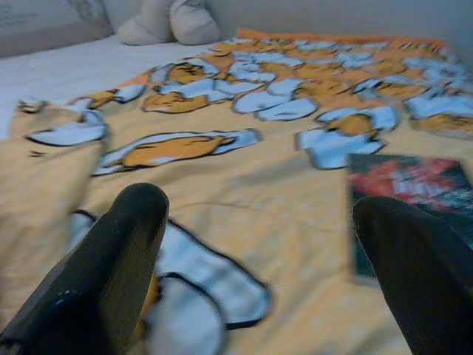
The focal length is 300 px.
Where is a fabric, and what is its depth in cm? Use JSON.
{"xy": [194, 27], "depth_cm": 124.8}
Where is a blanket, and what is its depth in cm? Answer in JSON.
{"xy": [245, 129], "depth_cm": 51.2}
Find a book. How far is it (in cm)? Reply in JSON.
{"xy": [432, 184], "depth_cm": 35.6}
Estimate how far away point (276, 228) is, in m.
0.320
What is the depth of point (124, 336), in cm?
7.2
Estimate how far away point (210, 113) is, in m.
0.595
